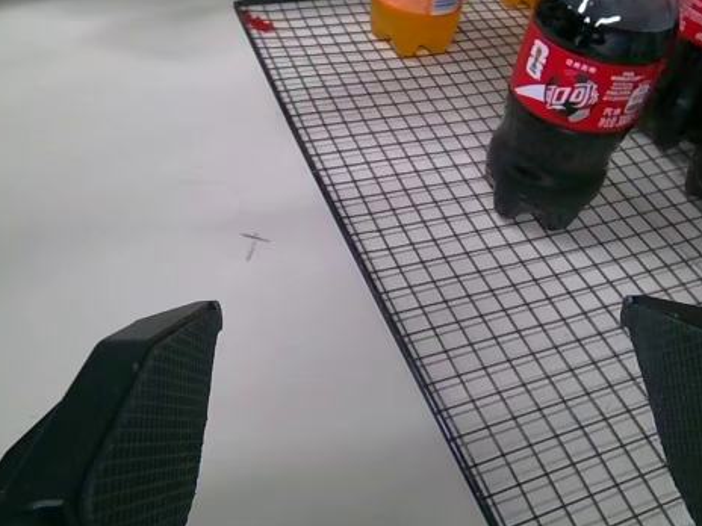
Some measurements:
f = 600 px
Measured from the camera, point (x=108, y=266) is 26.6 cm away.
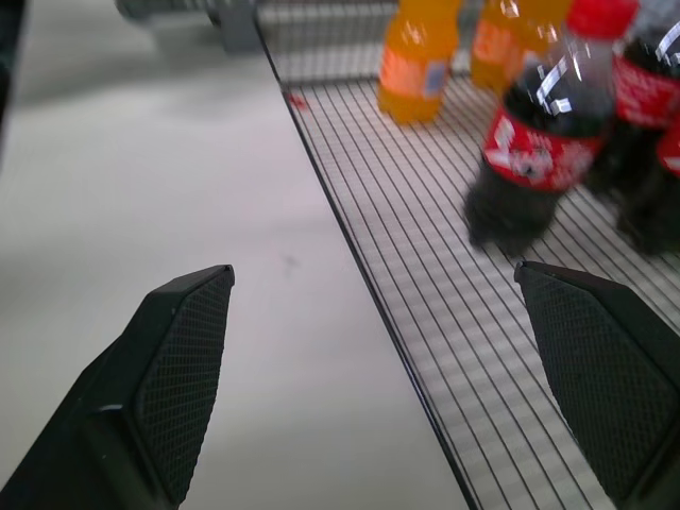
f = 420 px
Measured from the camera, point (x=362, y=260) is 28.1 cm away.
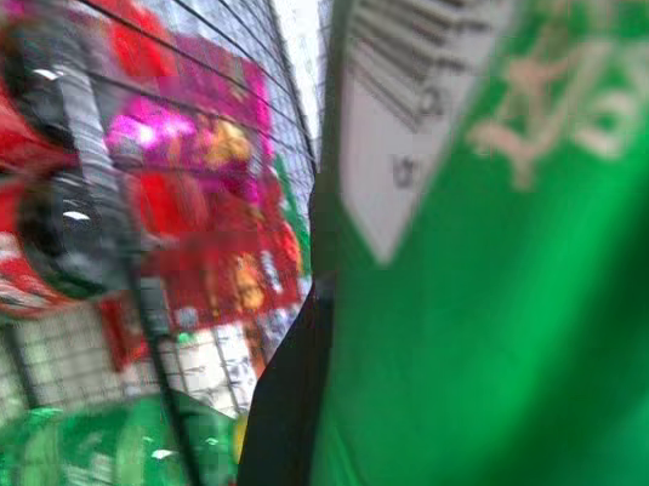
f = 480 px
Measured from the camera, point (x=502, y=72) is 8.3 cm away.
